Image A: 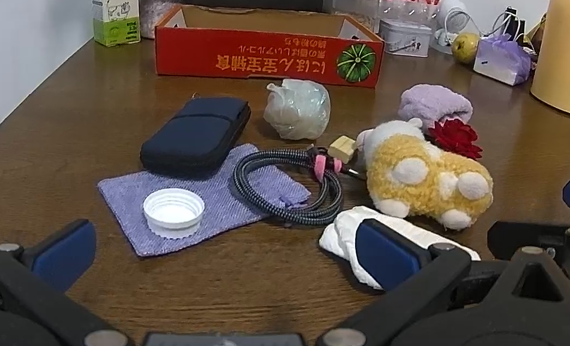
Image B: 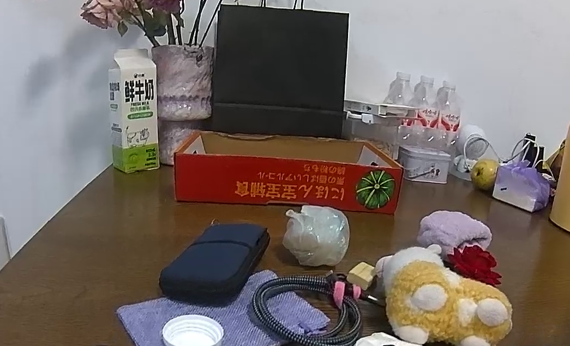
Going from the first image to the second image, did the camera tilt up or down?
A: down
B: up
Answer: B
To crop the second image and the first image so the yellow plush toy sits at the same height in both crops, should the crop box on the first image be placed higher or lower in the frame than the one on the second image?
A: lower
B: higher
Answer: B
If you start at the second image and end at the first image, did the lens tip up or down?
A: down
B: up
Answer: A
